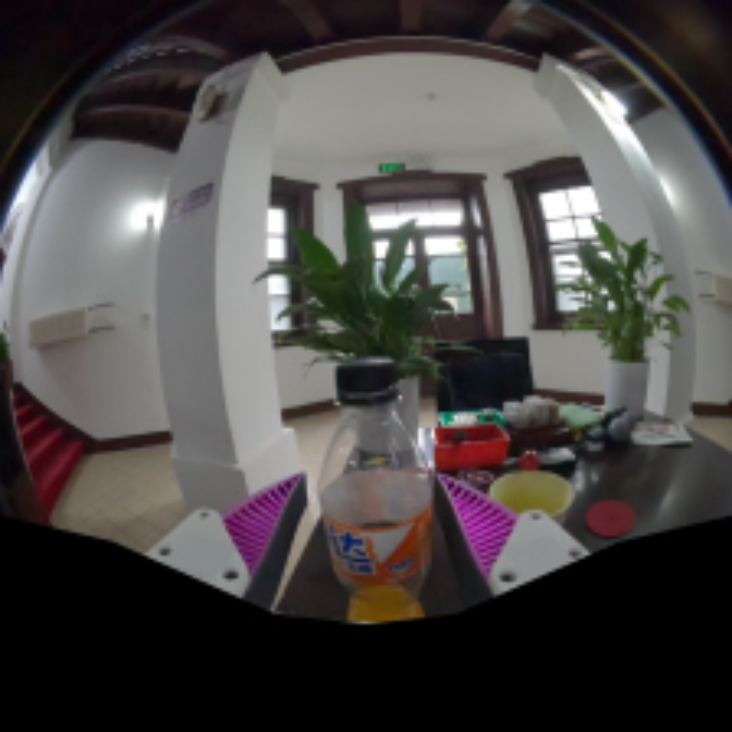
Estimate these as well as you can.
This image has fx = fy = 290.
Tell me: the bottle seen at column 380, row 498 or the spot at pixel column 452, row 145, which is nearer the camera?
Pretty sure it's the bottle seen at column 380, row 498.
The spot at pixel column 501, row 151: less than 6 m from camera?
Yes
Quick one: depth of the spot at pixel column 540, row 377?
Looks like 302.5 cm.
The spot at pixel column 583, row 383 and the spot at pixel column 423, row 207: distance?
That's roughly 306.3 cm.
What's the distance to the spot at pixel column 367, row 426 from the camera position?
Somewhere near 11.6 cm.
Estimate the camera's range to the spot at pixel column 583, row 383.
That's 254.8 cm.
